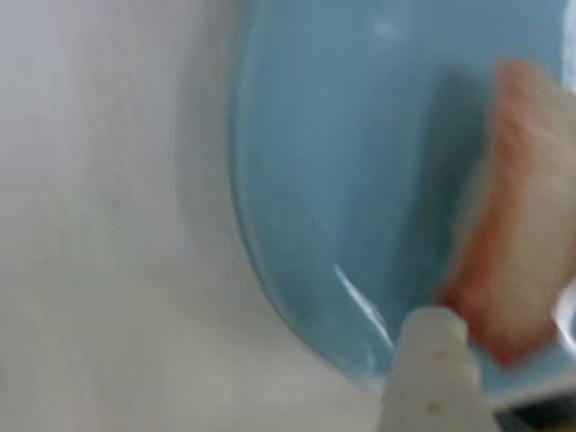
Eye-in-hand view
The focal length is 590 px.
camera-to-pixel (70, 244) distance:
6in
pixel (124, 297) distance from viewpoint:
7in
Euclidean distance pixel (139, 294) to pixel (70, 244):
1in
sensor-to-pixel (94, 207) distance:
6in
distance between pixel (165, 249) and pixel (94, 207):
1in
lens-to-pixel (48, 301) distance:
6in
